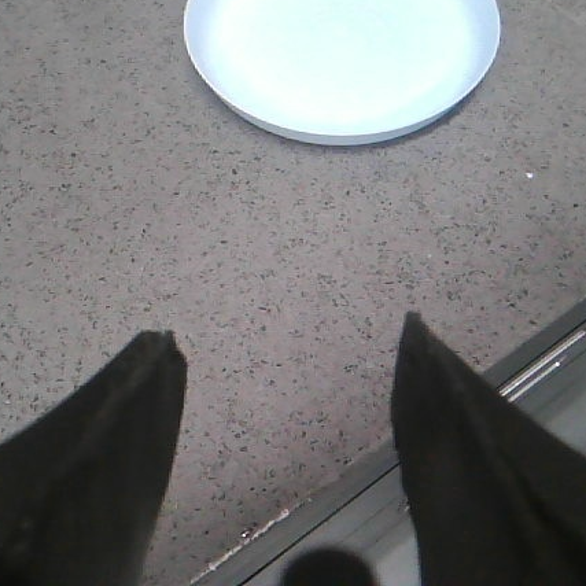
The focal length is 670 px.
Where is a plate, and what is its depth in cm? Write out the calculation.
Position in the image: (338, 36)
Opposite edges: (184, 36), (498, 36)
Size in the image = 498 - 184 = 314 px
Physical size ≈ 18.1 cm
Distance = focal length · physical size / size in the image = 670 · 18.1 / 314 = 38.6 cm
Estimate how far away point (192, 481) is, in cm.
27.7
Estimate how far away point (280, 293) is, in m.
0.322
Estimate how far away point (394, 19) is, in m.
0.415
